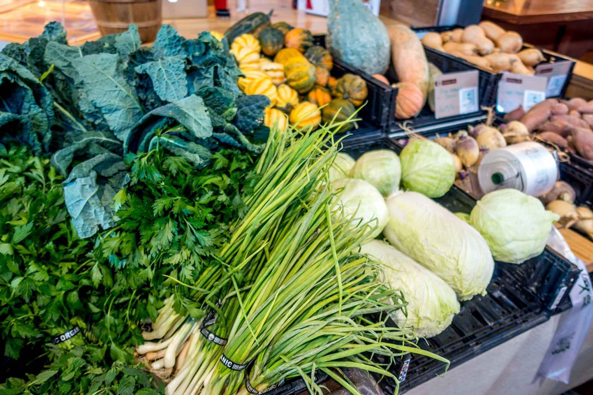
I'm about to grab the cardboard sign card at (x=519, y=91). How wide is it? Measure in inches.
5.8in.

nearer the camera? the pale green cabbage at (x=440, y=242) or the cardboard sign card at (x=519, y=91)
The pale green cabbage.

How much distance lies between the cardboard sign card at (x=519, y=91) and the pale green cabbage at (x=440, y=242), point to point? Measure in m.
0.737m.

